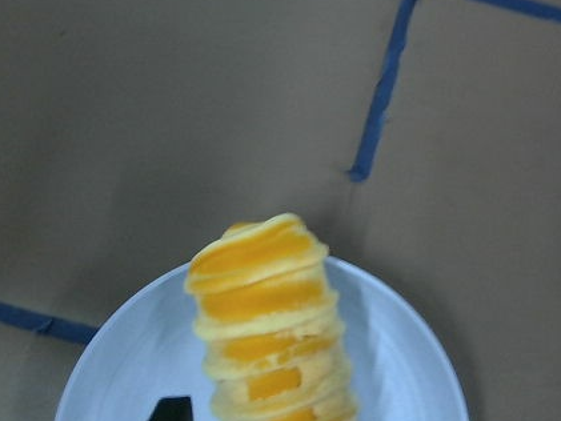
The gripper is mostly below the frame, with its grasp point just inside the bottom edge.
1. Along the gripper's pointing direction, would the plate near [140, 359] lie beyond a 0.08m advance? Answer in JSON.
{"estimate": true}
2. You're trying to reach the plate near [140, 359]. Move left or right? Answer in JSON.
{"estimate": "left"}
